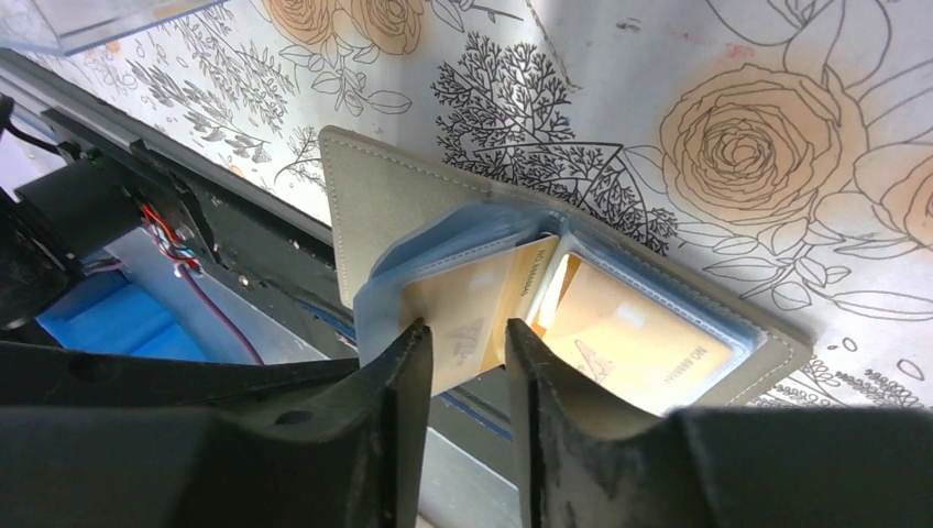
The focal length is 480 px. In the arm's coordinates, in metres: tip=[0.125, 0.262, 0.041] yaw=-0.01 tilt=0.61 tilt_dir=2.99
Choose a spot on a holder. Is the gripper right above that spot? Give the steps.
Holder: at (375, 198)
Going straight down, the gripper lands at: (478, 316)
Offset right in the picture ≈ -0.056 m
Offset up in the picture ≈ 0.013 m
Picture right, in the arm's axes = (cos(yaw), sin(yaw)) = (cos(-0.01), sin(-0.01)) = (1.000, -0.010)
Picture up, in the arm's axes = (-sin(yaw), cos(yaw)) = (0.010, 1.000)
Move = offset right * picture right + offset up * picture up = -0.056 * (1.000, -0.010) + 0.013 * (0.010, 1.000) = (-0.056, 0.014) m
Target = tip + move = (0.125, 0.262) + (-0.056, 0.014) = (0.069, 0.276) m
Distance to move = sqrt((-0.056)^2 + 0.014^2) = 0.058 m
Lined up (within 0.02 m)? 0.058 >= 0.02, so no
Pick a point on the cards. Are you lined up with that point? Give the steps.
Cards: at (644, 331)
Going straight down, the gripper lands at: (478, 316)
Offset right in the picture ≈ 0.046 m
Offset up in the picture ≈ -0.001 m
Picture right, in the arm's axes = (cos(yaw), sin(yaw)) = (cos(-0.01), sin(-0.01)) = (1.000, -0.010)
Picture up, in the arm's axes = (-sin(yaw), cos(yaw)) = (0.010, 1.000)
Move = offset right * picture right + offset up * picture up = 0.046 * (1.000, -0.010) + (-0.001) * (0.010, 1.000) = (0.046, -0.001) m
Target = tip + move = (0.125, 0.262) + (0.046, -0.001) = (0.171, 0.261) m
Distance to move = sqrt(0.046^2 + (-0.001)^2) = 0.046 m
Lined up (within 0.02 m)? 0.046 >= 0.02, so no
